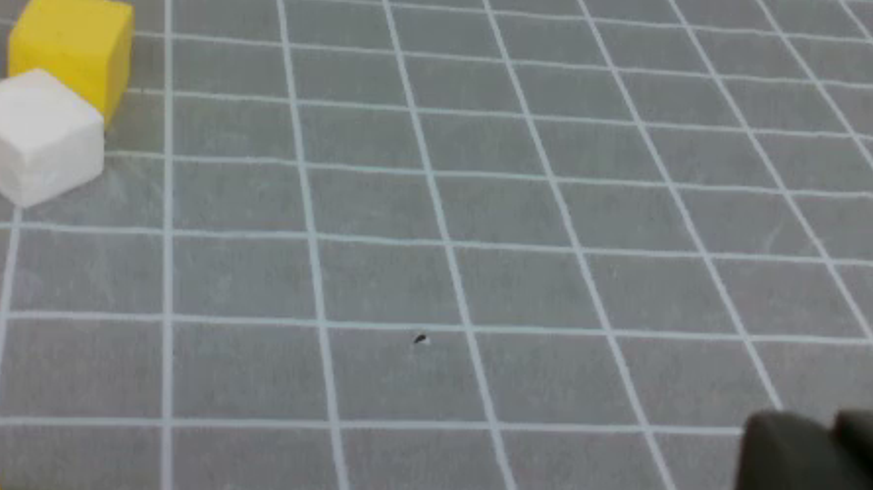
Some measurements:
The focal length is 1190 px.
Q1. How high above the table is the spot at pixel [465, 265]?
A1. 0.000 meters

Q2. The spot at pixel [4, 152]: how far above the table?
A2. 0.021 meters

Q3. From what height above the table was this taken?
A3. 0.281 meters

